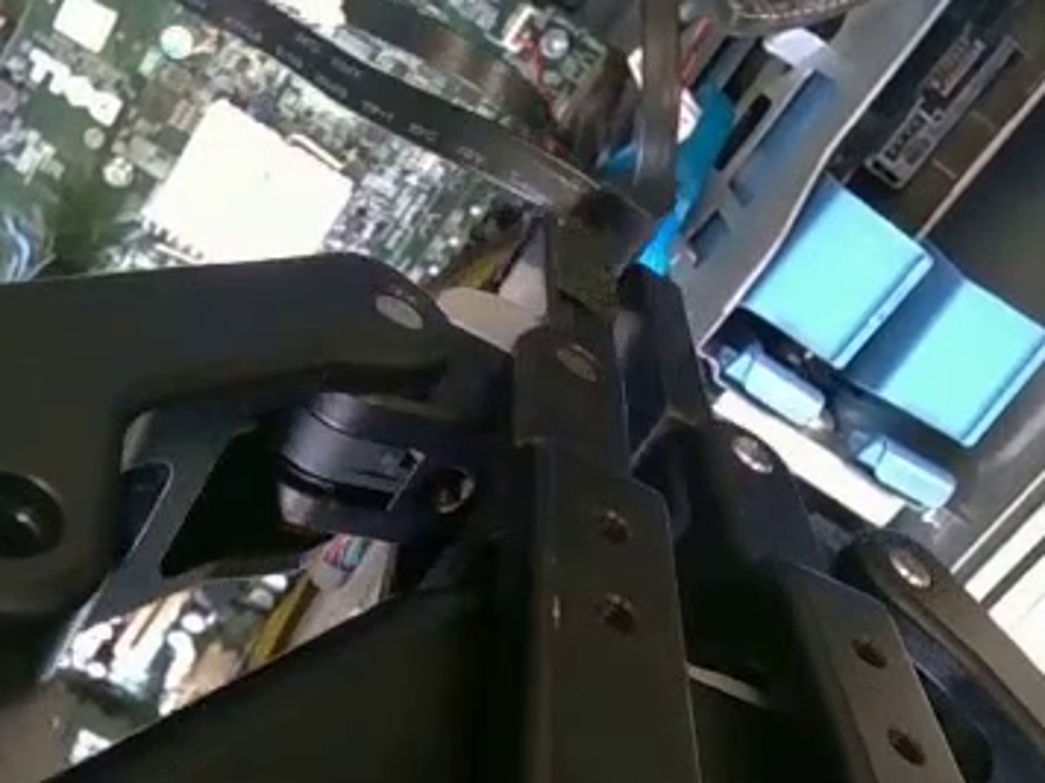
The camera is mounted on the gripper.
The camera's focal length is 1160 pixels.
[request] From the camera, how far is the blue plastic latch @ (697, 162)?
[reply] It's roughly 0.246 m from the lens.
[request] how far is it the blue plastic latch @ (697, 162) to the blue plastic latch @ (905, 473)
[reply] Somewhere around 0.079 m.
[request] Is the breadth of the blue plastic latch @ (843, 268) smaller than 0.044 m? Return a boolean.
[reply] True
